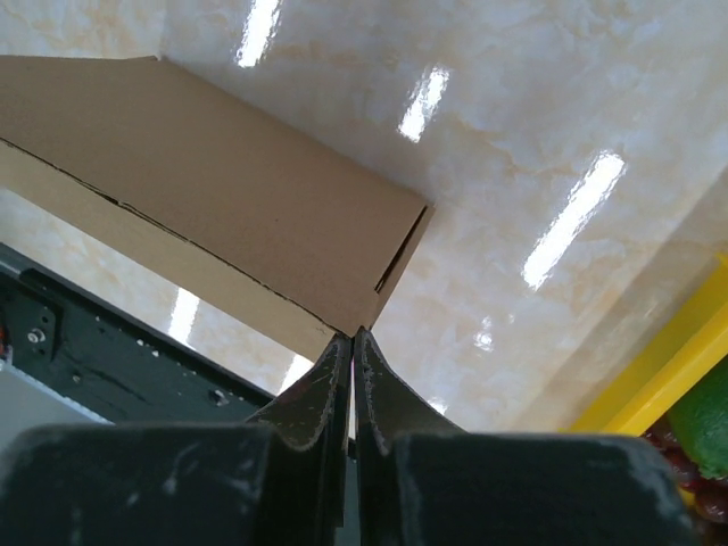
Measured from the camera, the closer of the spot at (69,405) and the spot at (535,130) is the spot at (535,130).
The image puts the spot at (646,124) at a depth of 23.4cm.
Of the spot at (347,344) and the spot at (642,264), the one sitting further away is the spot at (642,264).
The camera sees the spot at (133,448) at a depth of 3.2cm.
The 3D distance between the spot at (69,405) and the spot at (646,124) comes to 54.2cm.
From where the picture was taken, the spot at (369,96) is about 26.4cm away.
